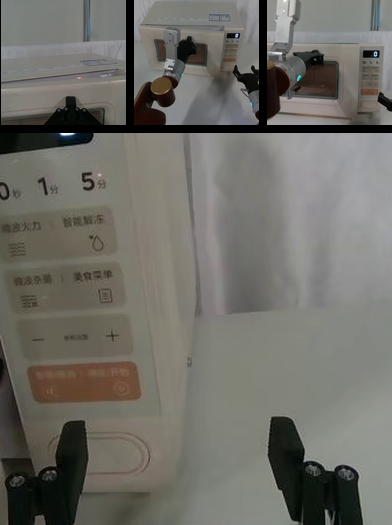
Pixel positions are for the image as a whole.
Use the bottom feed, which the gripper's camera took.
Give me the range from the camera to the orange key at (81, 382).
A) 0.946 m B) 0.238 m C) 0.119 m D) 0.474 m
B
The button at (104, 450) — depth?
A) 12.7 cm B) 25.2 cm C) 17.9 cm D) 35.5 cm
B
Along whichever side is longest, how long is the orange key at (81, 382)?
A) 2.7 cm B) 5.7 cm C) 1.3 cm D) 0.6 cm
B
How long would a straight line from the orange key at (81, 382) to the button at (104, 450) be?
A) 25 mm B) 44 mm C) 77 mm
B
